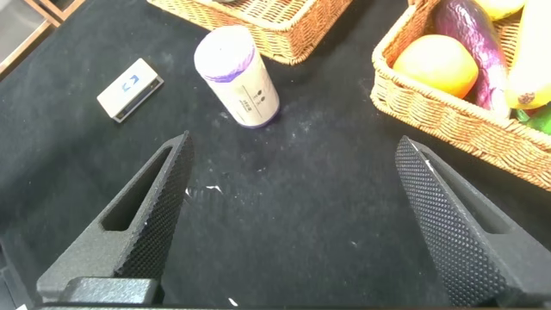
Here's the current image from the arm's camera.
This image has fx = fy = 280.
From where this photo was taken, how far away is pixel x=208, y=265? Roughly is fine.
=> The distance from the camera to pixel x=208, y=265 is 31 cm.
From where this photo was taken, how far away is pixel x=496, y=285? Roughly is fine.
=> The distance from the camera to pixel x=496, y=285 is 7 cm.
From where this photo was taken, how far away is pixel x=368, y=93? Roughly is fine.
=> The distance from the camera to pixel x=368, y=93 is 34 cm.
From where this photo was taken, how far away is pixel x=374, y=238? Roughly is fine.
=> The distance from the camera to pixel x=374, y=238 is 27 cm.
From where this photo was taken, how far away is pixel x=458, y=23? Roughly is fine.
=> The distance from the camera to pixel x=458, y=23 is 29 cm.
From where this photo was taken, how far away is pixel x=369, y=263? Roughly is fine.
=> The distance from the camera to pixel x=369, y=263 is 27 cm.
